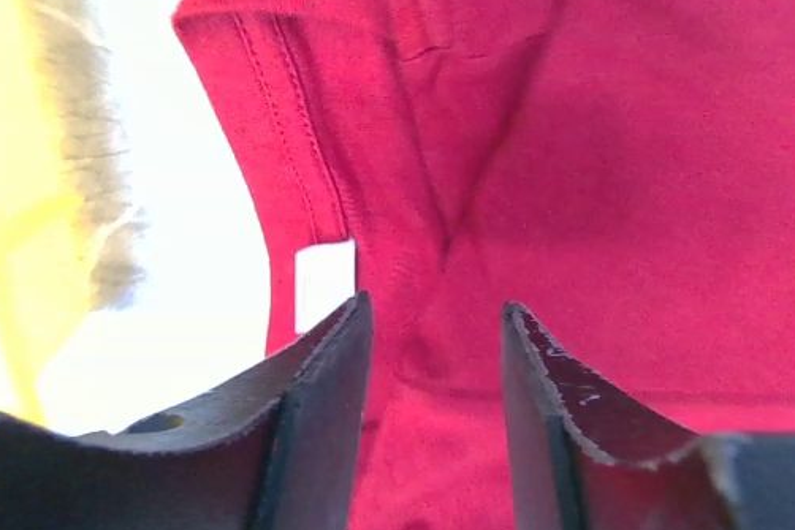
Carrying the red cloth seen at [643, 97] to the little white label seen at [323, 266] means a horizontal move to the left in the frame.
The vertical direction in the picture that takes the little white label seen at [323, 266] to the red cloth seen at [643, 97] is up.
